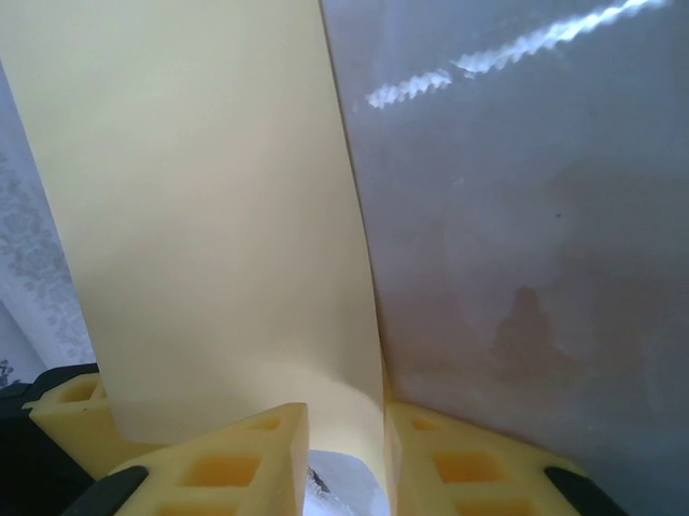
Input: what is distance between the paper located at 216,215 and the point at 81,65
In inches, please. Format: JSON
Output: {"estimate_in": 1.7}
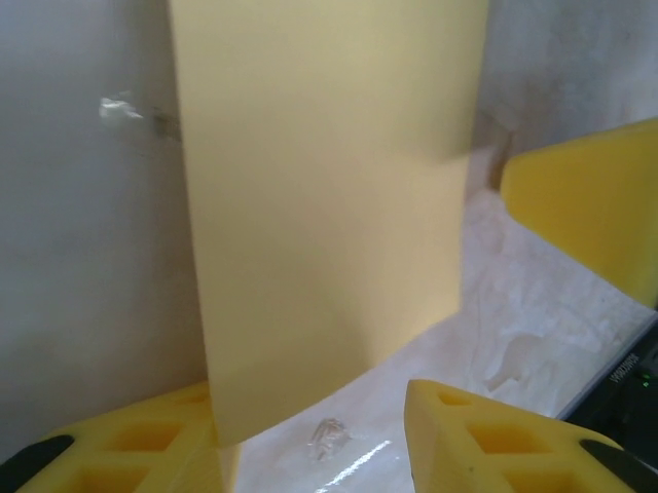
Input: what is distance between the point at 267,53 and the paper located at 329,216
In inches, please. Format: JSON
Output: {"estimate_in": 1.4}
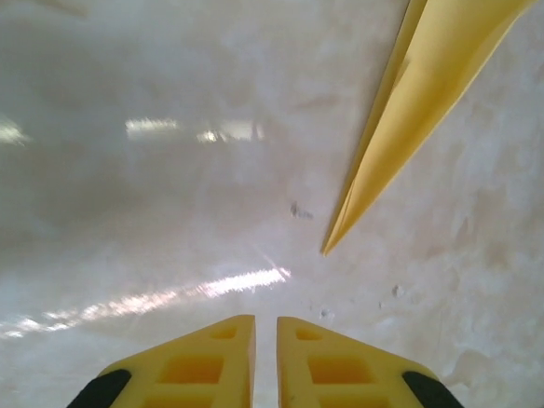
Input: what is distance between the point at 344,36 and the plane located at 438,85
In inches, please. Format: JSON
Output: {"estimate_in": 2.4}
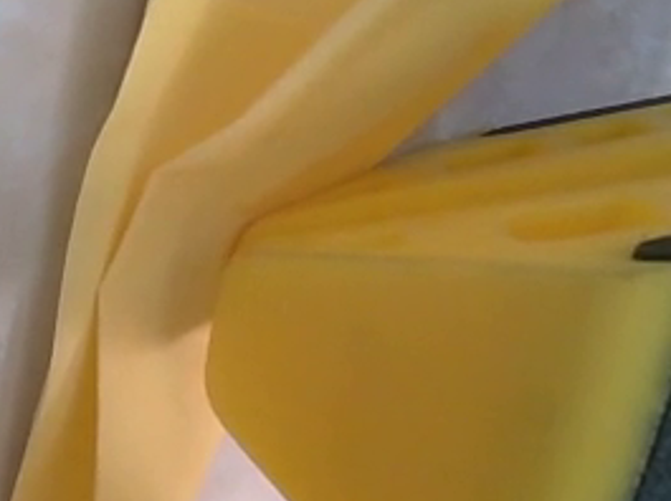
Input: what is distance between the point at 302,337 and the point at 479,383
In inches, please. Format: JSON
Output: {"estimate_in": 0.8}
